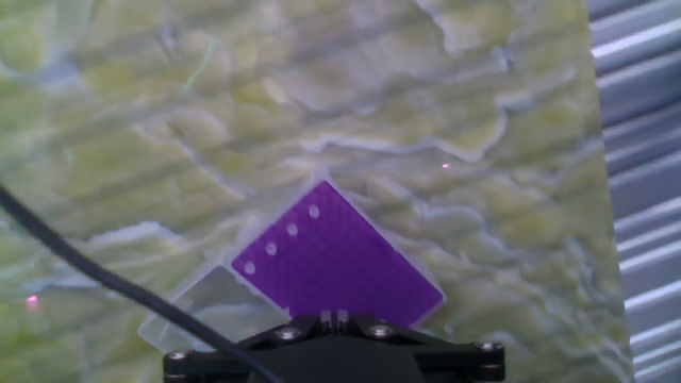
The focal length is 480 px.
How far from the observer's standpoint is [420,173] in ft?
1.108

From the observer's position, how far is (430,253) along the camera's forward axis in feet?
1.182

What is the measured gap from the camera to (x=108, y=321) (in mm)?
346

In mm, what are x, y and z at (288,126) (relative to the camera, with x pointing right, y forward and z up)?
(-36, 316, 40)

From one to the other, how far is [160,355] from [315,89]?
228 millimetres

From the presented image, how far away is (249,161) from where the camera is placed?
320 millimetres

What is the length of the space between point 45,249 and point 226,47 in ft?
0.599

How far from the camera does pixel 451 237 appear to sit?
35.8 centimetres

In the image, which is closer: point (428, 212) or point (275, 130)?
point (275, 130)

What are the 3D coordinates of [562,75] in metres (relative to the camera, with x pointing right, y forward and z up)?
(0.147, 0.325, 0.075)

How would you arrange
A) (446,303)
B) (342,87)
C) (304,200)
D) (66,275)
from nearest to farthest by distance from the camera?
(304,200), (342,87), (66,275), (446,303)

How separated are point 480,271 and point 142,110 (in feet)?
0.875

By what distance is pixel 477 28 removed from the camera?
1.009ft

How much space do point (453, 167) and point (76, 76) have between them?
249 millimetres

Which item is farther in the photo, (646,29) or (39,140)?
(646,29)

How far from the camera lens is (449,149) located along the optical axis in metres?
0.334

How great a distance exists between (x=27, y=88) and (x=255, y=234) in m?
0.165

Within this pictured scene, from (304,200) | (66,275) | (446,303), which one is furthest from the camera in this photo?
(446,303)

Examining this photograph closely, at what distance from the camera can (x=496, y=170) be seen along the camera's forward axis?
1.127ft

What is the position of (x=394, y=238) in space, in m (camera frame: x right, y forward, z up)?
(0.037, 0.352, -0.038)

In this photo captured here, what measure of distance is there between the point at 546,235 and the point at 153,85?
29.7 centimetres

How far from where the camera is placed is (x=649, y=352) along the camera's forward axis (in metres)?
0.421
